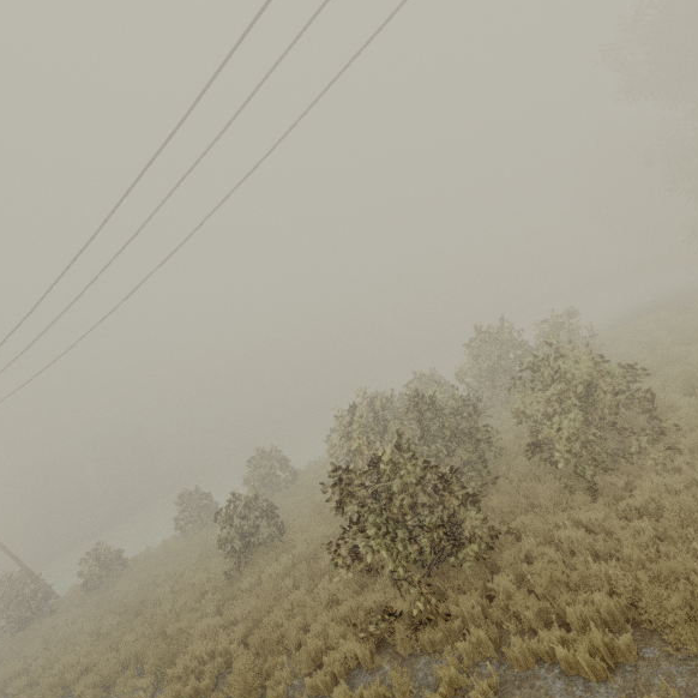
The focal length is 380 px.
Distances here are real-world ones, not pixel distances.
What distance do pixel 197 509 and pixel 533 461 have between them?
61.1ft

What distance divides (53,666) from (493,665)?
14592 millimetres

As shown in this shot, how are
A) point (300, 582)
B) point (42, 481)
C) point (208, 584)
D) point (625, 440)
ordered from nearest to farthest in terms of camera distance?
point (625, 440)
point (300, 582)
point (208, 584)
point (42, 481)

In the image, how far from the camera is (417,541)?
7196 mm

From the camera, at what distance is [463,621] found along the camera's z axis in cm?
632

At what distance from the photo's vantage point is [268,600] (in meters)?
9.06

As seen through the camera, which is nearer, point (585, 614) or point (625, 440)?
point (585, 614)

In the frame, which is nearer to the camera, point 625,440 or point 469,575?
point 469,575

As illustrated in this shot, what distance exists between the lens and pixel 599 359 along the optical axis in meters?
8.28

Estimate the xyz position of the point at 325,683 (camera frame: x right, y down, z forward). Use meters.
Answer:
(-0.38, 5.46, 6.10)

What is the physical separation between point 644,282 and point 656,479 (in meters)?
34.9

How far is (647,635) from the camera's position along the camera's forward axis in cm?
476

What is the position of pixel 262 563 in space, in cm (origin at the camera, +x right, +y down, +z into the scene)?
(-263, 650, 1143)

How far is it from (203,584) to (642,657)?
42.5 feet

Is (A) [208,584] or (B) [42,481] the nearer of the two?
(A) [208,584]

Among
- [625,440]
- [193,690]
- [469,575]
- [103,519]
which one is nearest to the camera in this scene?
[469,575]

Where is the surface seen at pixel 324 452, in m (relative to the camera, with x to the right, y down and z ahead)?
(-1.87, 8.00, 29.11)

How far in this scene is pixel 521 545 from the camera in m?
7.69
